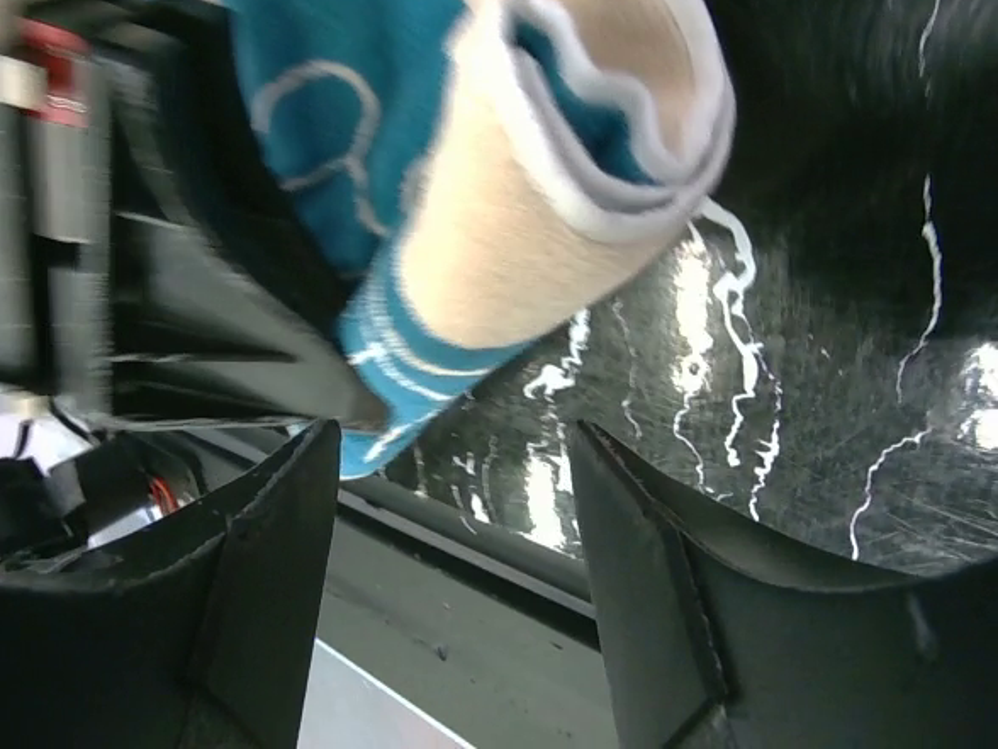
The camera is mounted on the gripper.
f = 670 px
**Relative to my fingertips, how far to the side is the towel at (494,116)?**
right by 0.3 inches

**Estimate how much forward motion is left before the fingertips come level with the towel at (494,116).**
0.9 inches

